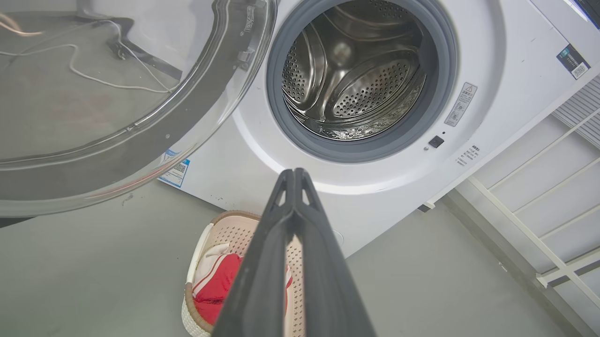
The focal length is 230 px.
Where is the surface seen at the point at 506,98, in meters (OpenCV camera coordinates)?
(0.375, -0.112, 0.396)

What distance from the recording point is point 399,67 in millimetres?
733

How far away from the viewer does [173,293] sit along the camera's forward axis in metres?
0.477

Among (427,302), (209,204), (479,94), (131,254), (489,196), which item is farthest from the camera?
(489,196)

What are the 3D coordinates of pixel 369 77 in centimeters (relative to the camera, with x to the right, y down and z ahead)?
(24.2, -28.3, 77.3)

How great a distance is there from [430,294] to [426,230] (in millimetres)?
419

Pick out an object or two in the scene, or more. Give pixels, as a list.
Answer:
- door [117, 93]
- white rack [539, 196]

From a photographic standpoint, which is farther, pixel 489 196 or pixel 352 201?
pixel 489 196

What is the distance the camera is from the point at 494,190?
4.992 ft

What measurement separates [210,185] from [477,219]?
6.073 ft

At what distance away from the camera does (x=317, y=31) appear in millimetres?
720

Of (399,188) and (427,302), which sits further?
(427,302)

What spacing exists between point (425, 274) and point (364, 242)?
1.698 ft

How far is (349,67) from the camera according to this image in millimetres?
777

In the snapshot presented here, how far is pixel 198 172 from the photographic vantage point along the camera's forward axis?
577mm

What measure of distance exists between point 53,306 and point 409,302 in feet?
3.155

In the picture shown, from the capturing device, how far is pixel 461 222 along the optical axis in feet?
5.056

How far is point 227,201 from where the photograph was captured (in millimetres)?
625
